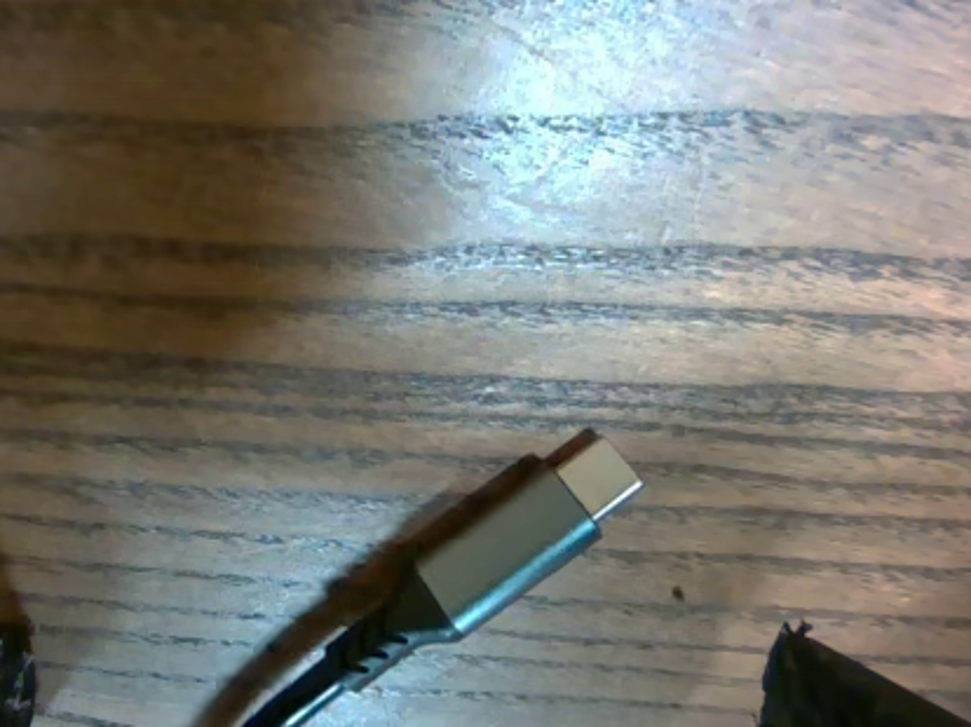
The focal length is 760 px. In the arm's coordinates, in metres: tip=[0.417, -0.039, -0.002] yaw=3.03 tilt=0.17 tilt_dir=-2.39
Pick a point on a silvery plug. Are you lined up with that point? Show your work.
Silvery plug: pixel (521, 542)
Spot straight below the gripper: (396, 654)
Error right in the image ≈ 0.015 m
Error up in the image ≈ 0.016 m
Image right, in the arm's axes = (cos(yaw), sin(yaw)) = (cos(3.03), sin(3.03)) = (-0.994, 0.111)
Image up, in the arm's axes = (-sin(yaw), cos(yaw)) = (-0.111, -0.994)
Move = error right · image right + error up · image up = 0.015 · (-0.994, 0.111) + 0.016 · (-0.111, -0.994) = (-0.017, -0.014) m
New position = tip + move = (0.417, -0.039) + (-0.017, -0.014) = (0.400, -0.053) m
Length of the move = √((-0.017)² + (-0.014)²) = 0.022 m
Lined up (within 0.02 m)? 0.022 ≥ 0.02, so no
